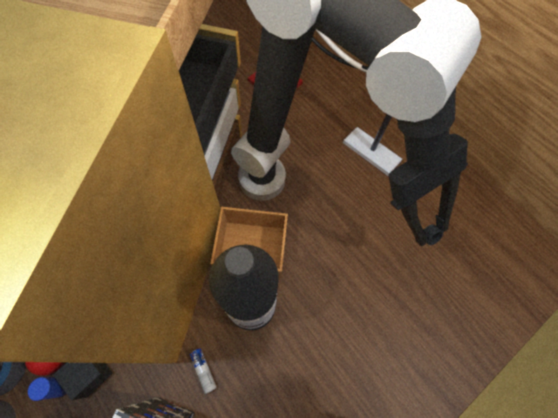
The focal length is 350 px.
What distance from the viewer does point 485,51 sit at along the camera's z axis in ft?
2.057

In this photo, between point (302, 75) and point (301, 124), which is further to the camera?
point (302, 75)

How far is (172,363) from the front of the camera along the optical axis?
609 mm

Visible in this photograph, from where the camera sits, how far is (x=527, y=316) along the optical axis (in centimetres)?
65.9

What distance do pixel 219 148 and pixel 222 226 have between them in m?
0.149

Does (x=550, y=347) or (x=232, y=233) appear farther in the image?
(x=550, y=347)

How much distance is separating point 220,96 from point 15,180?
15.07 inches

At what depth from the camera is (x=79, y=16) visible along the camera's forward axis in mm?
313

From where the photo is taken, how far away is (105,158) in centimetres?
26.5

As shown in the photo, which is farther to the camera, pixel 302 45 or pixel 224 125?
pixel 224 125

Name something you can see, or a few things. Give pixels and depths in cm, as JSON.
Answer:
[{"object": "block", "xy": [82, 378], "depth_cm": 55.0}, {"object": "cap", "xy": [435, 232], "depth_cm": 52.6}, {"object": "battery", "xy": [202, 371], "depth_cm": 58.6}, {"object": "bottle", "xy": [245, 286], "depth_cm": 39.2}]

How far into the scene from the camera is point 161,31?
30.7 cm

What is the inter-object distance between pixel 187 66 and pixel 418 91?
1.519 feet

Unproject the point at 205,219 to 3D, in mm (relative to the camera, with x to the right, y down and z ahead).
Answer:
(-122, 18, 577)

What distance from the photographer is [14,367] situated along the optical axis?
0.572 metres

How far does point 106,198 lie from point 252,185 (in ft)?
1.468

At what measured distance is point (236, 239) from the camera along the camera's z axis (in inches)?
27.63

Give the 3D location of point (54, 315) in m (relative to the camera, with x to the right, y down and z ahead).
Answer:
(-0.161, 0.077, 0.250)
